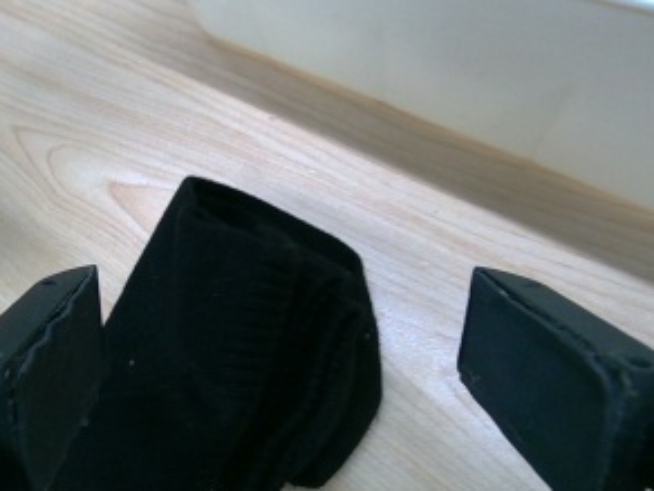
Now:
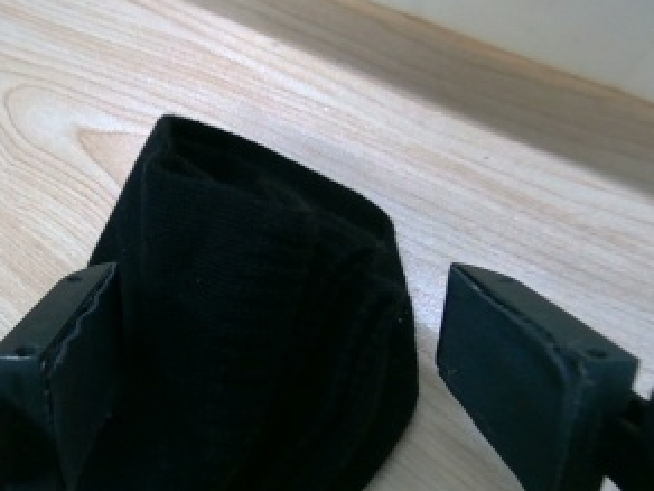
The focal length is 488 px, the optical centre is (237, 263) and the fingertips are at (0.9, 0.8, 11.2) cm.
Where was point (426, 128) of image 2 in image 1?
[390, 187]
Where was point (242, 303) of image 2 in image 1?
[244, 315]
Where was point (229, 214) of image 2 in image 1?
[236, 249]
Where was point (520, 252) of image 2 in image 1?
[462, 284]
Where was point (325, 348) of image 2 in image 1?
[307, 354]
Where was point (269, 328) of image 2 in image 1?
[264, 335]
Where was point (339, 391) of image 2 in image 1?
[318, 387]
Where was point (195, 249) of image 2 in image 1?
[210, 275]
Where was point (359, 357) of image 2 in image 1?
[332, 359]
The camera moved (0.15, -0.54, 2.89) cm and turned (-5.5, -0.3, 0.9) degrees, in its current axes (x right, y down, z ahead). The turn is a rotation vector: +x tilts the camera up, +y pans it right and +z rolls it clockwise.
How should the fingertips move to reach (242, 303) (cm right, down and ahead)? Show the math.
In image 1: (244, 315)
Lens distortion: small
With the camera's turn undone = (244, 315) rotated by (5.5, 0.3, -0.9) degrees = (247, 268)
Shift in y = 268 - 303 = -35 px
Pixels from centre = 268 - 263 = 5 px
Depth = (focal length * move down - pixels from centre * move ahead) / shift = (488 * (-0.54) - 5 * 2.89) / (-35) = (-263.52 - 14.45) / (-35) = -277.97 / (-35) = 7.9 cm
Right of the camera = (x - centre x) * depth / focal length = (242 - 237) * 7.9 / 488 = 0.1 cm
Down from the camera = (y - centre y) * depth / focal length = (303 - 263) * 7.9 / 488 = 0.6 cm
Offset = (right, down, depth) - fingertips = (0.1, 0.6, 7.9) - (0.9, 0.8, 11.2) = (-0.8, -0.2, -3.3) cm
Would the fingertips close on that exact spot? maybe
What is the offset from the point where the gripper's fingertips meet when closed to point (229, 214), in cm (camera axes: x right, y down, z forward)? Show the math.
In image 1: (236, 249)
Lens distortion: small, but there's too little parallax to triangulate reliably
Depth ~ 8.1 cm
Right of the camera = (x - centre x) * depth / focal length = (229 - 237) * 8.1 / 488 = -0.1 cm
Down from the camera = (y - centre y) * depth / focal length = (214 - 263) * 8.1 / 488 = -0.8 cm
Offset = (right, down, depth) - fingertips = (-0.1, -0.8, 8.1) - (0.9, 0.8, 11.2) = (-1.0, -1.6, -3.1) cm
Would the fingertips close on that exact spot? no
